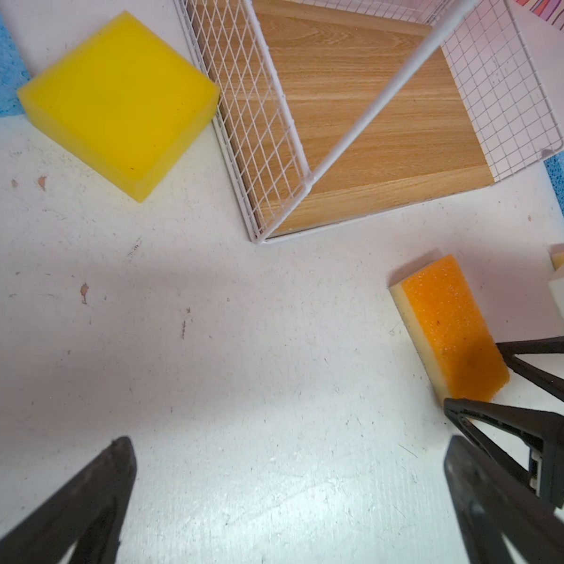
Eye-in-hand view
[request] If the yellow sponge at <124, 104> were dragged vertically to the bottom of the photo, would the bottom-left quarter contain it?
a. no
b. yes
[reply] b. yes
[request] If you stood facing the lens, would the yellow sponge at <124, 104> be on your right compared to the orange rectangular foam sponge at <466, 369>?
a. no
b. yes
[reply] b. yes
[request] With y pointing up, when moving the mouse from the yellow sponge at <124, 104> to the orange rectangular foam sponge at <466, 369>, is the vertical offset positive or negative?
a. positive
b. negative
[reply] b. negative
